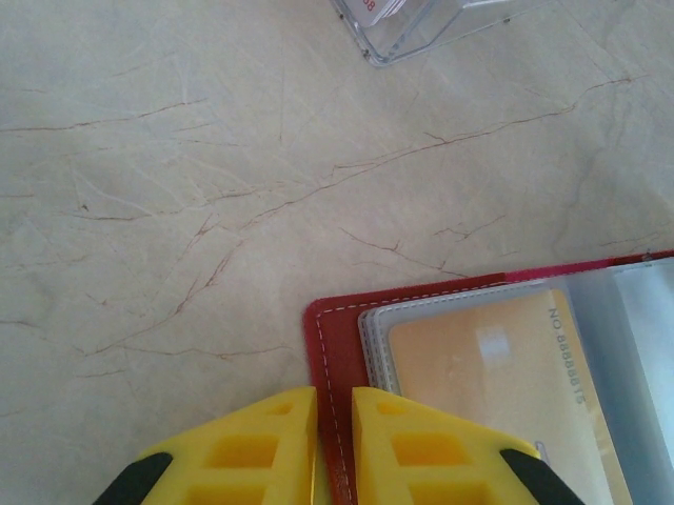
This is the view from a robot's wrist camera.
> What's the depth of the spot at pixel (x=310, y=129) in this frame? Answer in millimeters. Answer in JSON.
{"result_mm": 112}
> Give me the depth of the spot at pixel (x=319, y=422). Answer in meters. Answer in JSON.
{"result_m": 0.096}
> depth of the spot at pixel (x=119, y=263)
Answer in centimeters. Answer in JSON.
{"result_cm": 9.0}
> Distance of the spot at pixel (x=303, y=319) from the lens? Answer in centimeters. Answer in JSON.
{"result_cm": 10.0}
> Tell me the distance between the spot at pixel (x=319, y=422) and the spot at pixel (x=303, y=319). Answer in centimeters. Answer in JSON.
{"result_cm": 2.4}
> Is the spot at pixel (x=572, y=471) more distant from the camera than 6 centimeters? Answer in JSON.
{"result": true}
